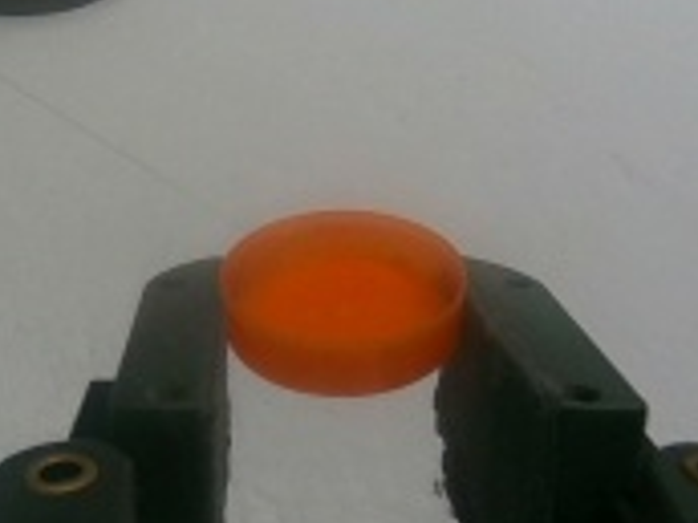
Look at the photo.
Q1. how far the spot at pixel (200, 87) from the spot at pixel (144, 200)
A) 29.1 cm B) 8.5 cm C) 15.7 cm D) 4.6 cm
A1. D

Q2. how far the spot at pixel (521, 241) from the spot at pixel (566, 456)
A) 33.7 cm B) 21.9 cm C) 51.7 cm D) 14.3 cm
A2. D

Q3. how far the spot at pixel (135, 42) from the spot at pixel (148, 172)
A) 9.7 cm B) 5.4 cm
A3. B

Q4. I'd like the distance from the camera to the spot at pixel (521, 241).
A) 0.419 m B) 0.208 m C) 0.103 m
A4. B

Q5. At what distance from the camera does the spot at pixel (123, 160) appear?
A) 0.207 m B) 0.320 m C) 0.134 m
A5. A

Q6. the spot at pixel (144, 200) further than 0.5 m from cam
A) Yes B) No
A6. B

